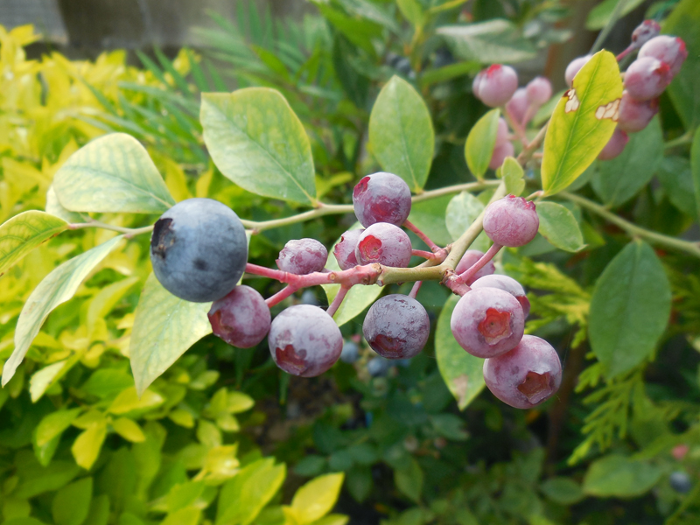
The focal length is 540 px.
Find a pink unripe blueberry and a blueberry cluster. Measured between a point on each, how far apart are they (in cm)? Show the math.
Pink unripe blueberry: pixel (524, 374), depth ≈ 8.6 cm
Blueberry cluster: pixel (392, 319), depth ≈ 8.9 cm
Offset across the image ≈ 2.2 cm
Depth offset = 8.9 - 8.6 = 0.3 cm
Total distance = √(offset across the image² + depth offset²) = √(2.2² + 0.3²) = 2.2 cm
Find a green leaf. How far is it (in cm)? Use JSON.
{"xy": [580, 122], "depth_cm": 10.0}
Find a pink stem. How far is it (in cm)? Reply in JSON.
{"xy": [480, 262], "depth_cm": 9.4}
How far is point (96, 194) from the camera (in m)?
0.118
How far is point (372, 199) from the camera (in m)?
0.103
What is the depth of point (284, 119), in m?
0.125
